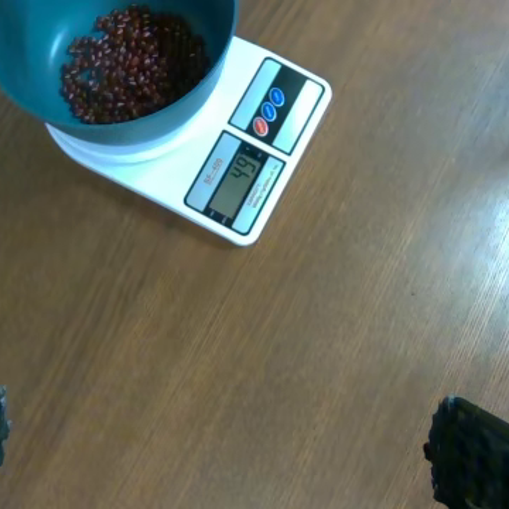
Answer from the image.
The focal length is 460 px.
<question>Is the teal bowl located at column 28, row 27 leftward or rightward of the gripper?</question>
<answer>left</answer>
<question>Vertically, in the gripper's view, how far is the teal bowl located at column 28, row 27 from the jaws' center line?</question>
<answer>up: 7.5 cm</answer>
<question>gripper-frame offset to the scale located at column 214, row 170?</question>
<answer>left: 0.9 cm; down: 2.5 cm; forward: 27.6 cm</answer>
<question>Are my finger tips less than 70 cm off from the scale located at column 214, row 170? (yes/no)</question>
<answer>yes</answer>
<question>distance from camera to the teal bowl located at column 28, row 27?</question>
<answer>approx. 33.2 cm</answer>
